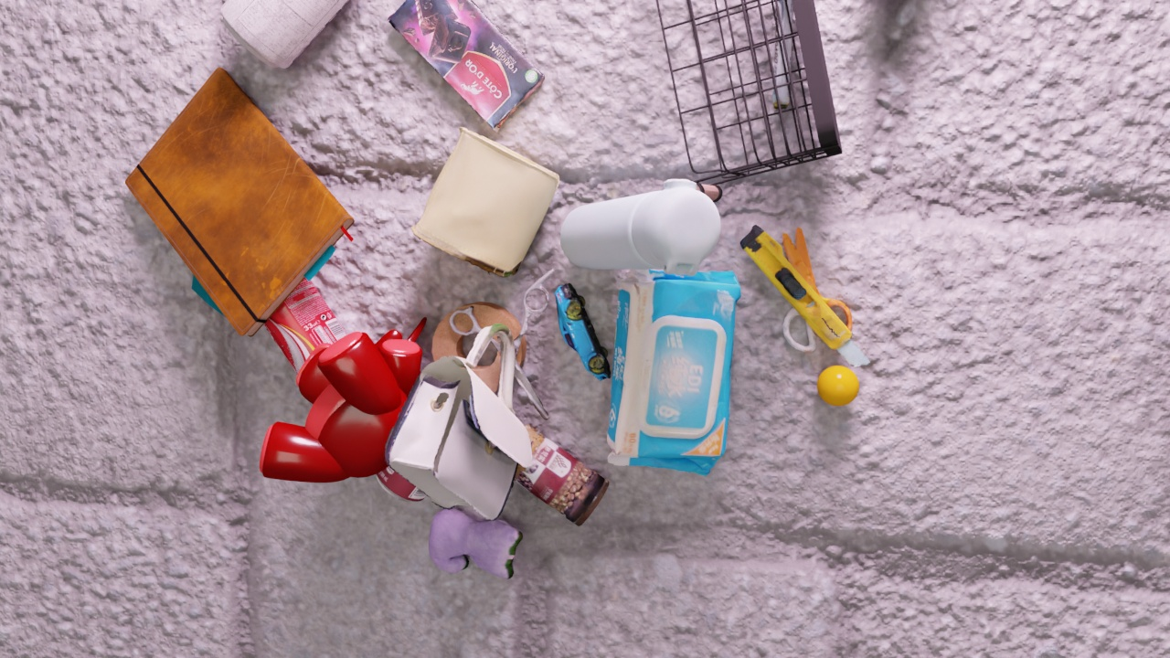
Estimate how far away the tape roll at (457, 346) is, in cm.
86.7
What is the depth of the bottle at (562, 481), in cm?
86.2
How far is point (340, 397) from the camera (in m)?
0.737
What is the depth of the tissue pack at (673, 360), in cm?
82.3
